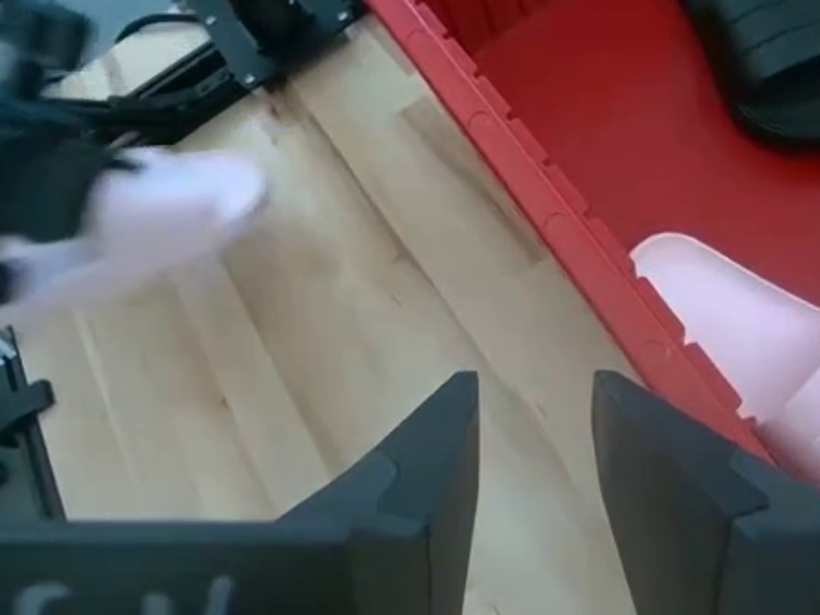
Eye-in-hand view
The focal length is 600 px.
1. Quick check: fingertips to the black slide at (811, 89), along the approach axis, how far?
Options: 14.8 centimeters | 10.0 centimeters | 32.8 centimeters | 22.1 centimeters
32.8 centimeters
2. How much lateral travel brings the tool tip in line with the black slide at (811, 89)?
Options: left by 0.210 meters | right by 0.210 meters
right by 0.210 meters
